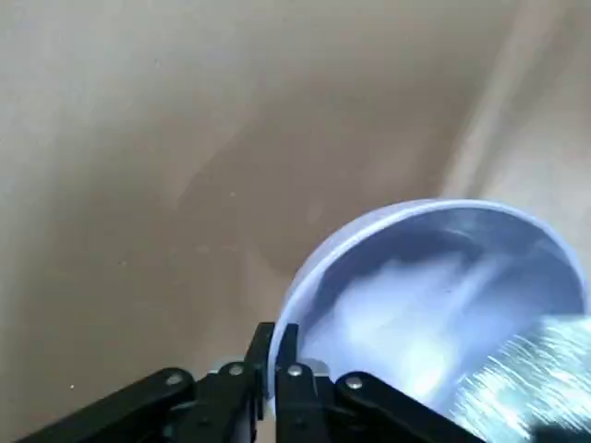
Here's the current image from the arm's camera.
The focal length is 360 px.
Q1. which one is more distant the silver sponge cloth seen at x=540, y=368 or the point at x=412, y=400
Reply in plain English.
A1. Of the two, the silver sponge cloth seen at x=540, y=368 and the point at x=412, y=400, the farther is the silver sponge cloth seen at x=540, y=368.

